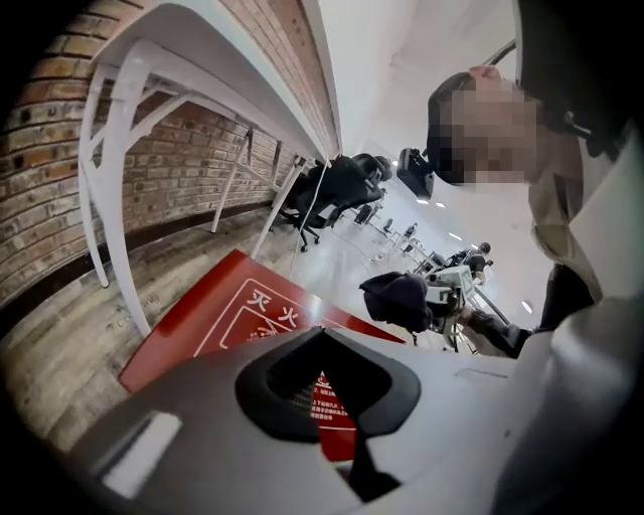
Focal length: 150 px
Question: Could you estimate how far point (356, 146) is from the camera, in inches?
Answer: 132.4

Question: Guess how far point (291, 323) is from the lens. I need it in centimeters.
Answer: 16.2

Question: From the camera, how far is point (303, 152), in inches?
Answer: 21.8

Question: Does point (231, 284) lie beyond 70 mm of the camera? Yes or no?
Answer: yes

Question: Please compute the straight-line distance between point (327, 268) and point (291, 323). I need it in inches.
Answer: 54.5

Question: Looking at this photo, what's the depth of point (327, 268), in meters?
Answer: 1.541

